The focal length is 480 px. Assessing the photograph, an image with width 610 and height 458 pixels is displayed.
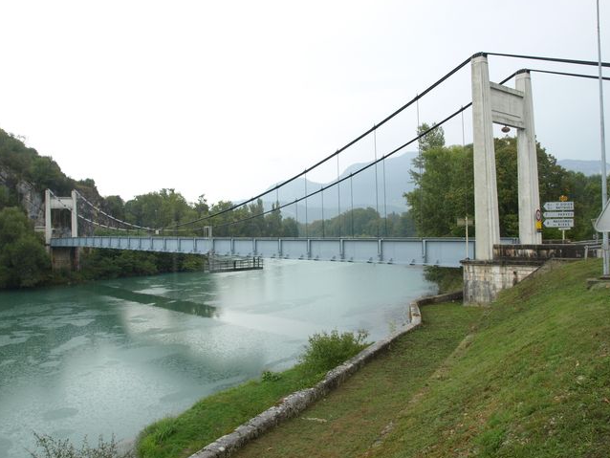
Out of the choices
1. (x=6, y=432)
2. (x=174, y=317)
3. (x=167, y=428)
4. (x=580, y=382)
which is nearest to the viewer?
(x=580, y=382)

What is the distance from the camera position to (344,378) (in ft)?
28.1

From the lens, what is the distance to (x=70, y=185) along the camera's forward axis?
5781cm

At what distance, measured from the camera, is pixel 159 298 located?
32294 mm

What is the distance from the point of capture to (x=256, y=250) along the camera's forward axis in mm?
23724

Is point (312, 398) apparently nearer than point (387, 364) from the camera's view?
Yes

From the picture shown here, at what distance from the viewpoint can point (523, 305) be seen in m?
10.1

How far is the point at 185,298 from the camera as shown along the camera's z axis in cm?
3126

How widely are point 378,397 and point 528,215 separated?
11.4 metres

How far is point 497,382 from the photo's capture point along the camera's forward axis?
17.1 ft

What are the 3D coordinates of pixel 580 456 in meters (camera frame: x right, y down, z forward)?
(1.78, 1.46, 3.10)

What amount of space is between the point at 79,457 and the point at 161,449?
126cm

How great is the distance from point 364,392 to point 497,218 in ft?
29.4

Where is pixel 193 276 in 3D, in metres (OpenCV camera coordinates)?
(-10.78, 4.64, 46.86)

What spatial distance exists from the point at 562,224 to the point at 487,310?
14.3 feet

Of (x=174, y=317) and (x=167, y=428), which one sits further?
(x=174, y=317)

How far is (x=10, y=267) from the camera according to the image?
39436 millimetres

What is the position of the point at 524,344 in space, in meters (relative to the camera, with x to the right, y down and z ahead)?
(2.79, 1.47, 6.14)

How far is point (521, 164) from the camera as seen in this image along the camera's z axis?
55.0 ft

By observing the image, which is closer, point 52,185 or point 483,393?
point 483,393

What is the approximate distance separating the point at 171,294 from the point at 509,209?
22.7m

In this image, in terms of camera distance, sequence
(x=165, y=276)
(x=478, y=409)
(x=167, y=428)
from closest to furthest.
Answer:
(x=478, y=409), (x=167, y=428), (x=165, y=276)

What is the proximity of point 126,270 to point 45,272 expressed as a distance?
8.84m
